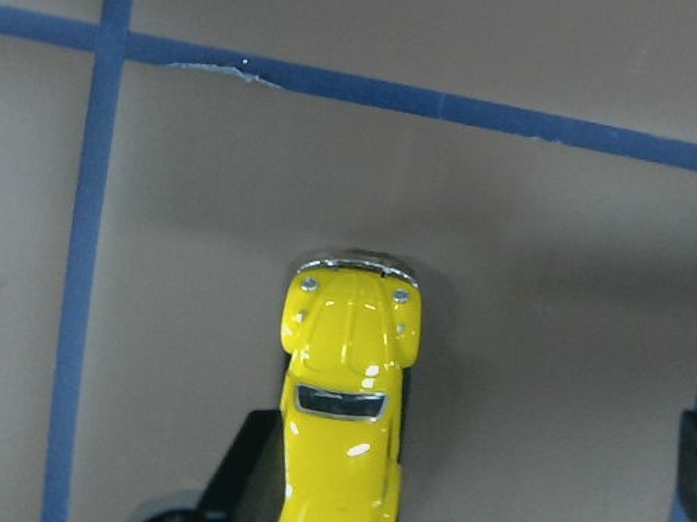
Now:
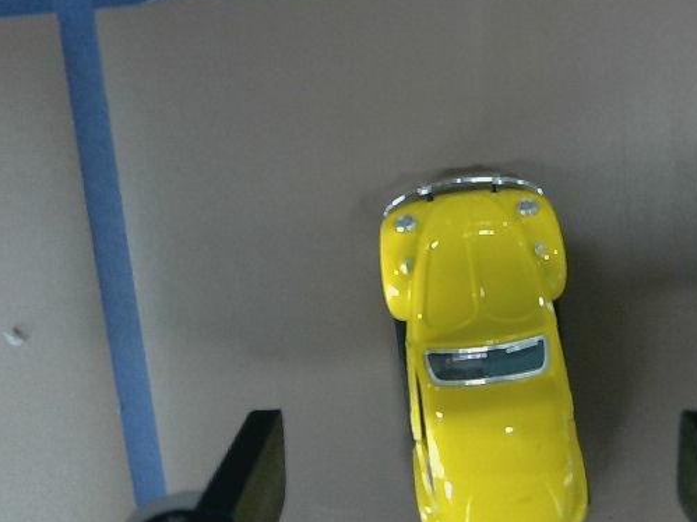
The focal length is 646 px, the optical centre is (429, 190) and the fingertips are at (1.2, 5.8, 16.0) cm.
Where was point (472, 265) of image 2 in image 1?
[348, 328]
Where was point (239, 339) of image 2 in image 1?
[163, 335]
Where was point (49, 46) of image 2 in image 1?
[82, 76]
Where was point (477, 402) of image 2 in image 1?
[325, 431]
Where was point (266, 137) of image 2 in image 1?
[226, 189]
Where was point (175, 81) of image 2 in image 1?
[170, 129]
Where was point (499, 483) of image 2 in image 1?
[329, 493]
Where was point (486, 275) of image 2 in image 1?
[357, 338]
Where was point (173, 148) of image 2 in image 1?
[154, 178]
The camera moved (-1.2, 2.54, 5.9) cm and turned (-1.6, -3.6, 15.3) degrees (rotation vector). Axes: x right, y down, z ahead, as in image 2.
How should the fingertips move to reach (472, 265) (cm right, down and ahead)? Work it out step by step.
Match in image 1: (348, 328)
Lens distortion: small
Corrected for the turn = (348, 328) rotated by (1.6, 3.6, -15.3) degrees = (425, 320)
Shift in y = 320 - 265 = 55 px
Pixels from centre = 320 - 190 = 130 px
Depth = (focal length * move down - pixels from centre * move ahead) / shift = (646 * 2.54 - 130 * 5.9) / 55 = (1640.84 - 767) / 55 = 873.84 / 55 = 15.9 cm
Right of the camera = (x - centre x) * depth / focal length = (472 - 429) * 15.9 / 646 = 1.1 cm
Down from the camera = (y - centre y) * depth / focal length = (265 - 190) * 15.9 / 646 = 1.8 cm
Offset = (right, down, depth) - fingertips = (1.1, 1.8, 15.9) - (1.2, 5.8, 16.0) = (-0.1, -4.0, -0.1) cm
Between the fingers? no
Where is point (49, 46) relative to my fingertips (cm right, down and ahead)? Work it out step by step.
Match in image 1: (82, 76)
Lens distortion: small
Corrected for the turn = (82, 76) rotated by (1.6, 3.6, -15.3) degrees = (112, 149)
Shift in y = 149 - 46 = 103 px
Pixels from centre = 149 - 190 = -41 px
Depth = (focal length * move down - pixels from centre * move ahead) / shift = (646 * 2.54 - (-41) * 5.9) / 103 = (1640.84 - (-241.9)) / 103 = 1882.74 / 103 = 18.3 cm
Right of the camera = (x - centre x) * depth / focal length = (49 - 429) * 18.3 / 646 = -10.8 cm
Down from the camera = (y - centre y) * depth / focal length = (46 - 190) * 18.3 / 646 = -4.1 cm
Offset = (right, down, depth) - fingertips = (-10.8, -4.1, 18.3) - (1.2, 5.8, 16.0) = (-12.0, -9.9, 2.3) cm
Between the fingers? no
